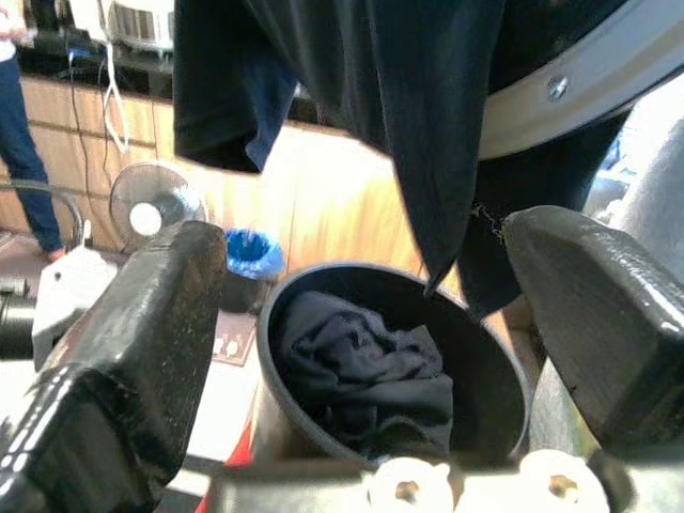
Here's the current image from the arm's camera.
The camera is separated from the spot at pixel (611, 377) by 7 centimetres.
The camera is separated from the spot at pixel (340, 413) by 44 centimetres.
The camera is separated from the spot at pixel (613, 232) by 7 centimetres.
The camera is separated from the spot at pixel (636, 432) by 7 centimetres.
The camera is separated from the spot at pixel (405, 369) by 47 centimetres.
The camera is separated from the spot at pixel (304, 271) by 49 centimetres.
